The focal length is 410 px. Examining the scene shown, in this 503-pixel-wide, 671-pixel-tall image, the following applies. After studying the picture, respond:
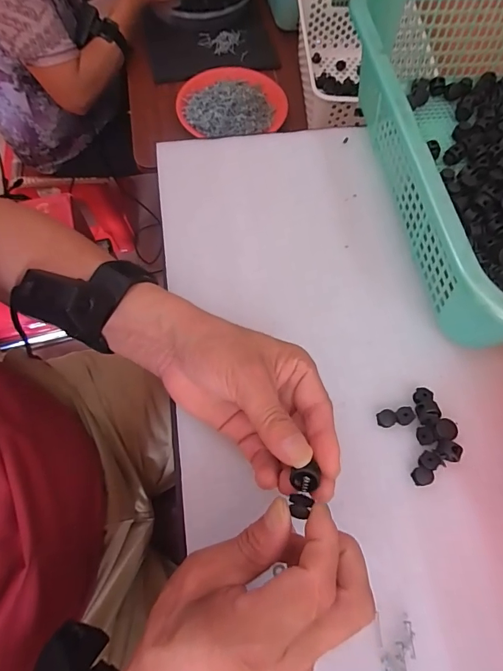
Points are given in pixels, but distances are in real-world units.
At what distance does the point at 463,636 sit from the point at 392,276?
0.886ft

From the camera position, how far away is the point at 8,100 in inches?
32.45

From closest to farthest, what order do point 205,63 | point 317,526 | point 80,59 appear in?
point 317,526, point 80,59, point 205,63

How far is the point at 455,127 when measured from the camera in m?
0.438

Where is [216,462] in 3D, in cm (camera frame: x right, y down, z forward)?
(-2.6, 9.6, 31.0)

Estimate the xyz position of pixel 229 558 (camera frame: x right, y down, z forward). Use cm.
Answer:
(-1.1, 11.6, 21.2)

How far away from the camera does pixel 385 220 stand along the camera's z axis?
15.34 inches

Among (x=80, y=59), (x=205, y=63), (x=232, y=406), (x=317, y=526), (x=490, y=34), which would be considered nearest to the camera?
(x=317, y=526)

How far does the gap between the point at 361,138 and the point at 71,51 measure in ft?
1.950

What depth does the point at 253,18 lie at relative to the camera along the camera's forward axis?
0.837 m

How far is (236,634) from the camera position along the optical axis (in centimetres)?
17.6

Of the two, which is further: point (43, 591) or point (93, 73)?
point (93, 73)

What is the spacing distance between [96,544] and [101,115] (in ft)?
2.909

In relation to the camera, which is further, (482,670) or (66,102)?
(66,102)

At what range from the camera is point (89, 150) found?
3.153 feet

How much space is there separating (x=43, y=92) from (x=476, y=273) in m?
0.902

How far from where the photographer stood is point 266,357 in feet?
0.868

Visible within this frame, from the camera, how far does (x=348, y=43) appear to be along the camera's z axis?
2.721ft

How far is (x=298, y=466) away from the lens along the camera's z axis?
0.228m

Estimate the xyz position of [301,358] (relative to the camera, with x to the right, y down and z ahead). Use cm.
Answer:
(3.3, 1.5, 27.1)

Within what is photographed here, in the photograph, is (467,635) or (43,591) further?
(43,591)

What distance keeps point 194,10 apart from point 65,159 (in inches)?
16.13

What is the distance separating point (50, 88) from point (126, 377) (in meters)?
0.610
